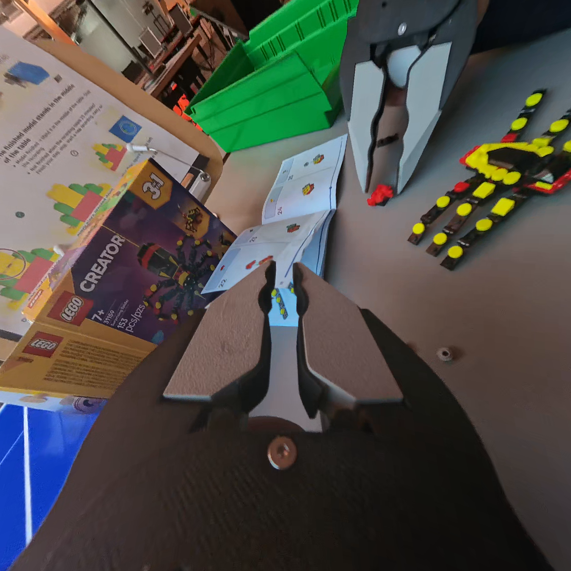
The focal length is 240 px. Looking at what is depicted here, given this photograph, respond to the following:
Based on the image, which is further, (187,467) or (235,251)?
(235,251)

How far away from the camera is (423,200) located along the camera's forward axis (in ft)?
0.686

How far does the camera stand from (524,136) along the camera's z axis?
187 millimetres

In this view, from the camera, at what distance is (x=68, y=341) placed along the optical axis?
0.176 metres

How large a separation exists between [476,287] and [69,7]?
7624mm

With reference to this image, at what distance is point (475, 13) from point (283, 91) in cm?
21.6

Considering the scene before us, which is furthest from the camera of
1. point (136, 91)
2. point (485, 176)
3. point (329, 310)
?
point (136, 91)

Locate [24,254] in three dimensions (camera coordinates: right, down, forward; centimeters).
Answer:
(-25.5, -3.1, 23.4)

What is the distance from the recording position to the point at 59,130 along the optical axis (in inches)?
10.37

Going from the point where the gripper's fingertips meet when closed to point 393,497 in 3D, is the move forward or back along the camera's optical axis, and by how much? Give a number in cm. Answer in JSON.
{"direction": "back", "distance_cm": 10.9}

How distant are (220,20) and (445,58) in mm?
731

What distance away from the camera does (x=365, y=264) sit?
0.210 metres

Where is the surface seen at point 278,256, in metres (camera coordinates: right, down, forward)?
(-0.006, -0.025, 0.210)

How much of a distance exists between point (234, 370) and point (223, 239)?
230 millimetres

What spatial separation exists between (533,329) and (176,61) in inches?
85.11

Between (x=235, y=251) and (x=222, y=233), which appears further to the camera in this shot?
(x=222, y=233)

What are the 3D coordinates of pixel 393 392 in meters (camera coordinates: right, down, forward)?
(0.029, 0.029, 0.065)

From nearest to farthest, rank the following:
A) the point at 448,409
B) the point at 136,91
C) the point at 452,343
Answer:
the point at 448,409, the point at 452,343, the point at 136,91

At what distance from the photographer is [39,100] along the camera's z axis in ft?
0.851

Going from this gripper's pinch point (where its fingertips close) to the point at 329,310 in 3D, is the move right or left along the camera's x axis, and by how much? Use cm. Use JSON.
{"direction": "right", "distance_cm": 1.8}

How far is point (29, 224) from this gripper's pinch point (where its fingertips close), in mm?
274

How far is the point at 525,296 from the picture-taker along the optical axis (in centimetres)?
14.2

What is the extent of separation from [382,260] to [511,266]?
8.1 cm

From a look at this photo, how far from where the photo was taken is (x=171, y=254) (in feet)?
0.760

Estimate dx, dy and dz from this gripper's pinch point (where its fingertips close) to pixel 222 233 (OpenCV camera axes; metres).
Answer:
(-0.073, -0.046, 0.126)

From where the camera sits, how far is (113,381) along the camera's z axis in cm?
20.1

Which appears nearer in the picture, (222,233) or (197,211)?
(197,211)
